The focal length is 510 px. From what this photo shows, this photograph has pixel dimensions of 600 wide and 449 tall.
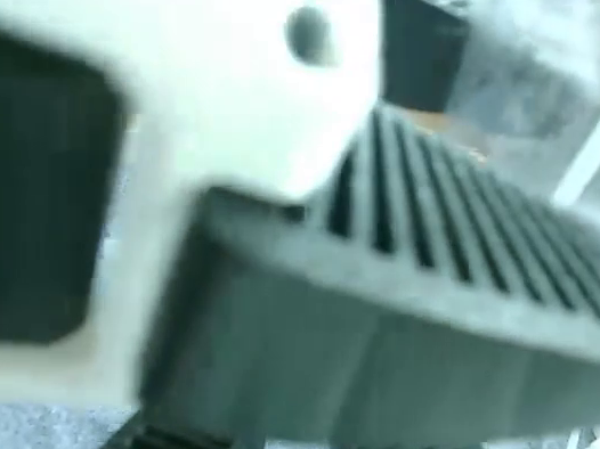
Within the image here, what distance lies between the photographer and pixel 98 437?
0.169 meters

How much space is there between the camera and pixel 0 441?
0.161m

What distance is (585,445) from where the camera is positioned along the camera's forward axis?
0.690 feet

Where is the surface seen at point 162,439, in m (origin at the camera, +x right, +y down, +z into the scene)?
(-0.022, 0.034, 0.084)

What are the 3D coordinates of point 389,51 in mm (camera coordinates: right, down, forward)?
(14, -28, 81)

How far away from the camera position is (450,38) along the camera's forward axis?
0.262 feet

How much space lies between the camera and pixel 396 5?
77mm

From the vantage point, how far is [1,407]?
0.167m

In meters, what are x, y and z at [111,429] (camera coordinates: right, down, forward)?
(-0.061, 0.066, 0.171)

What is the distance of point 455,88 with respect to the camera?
3.38 inches

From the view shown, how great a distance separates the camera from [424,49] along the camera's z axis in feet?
0.266

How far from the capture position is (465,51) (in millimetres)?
81
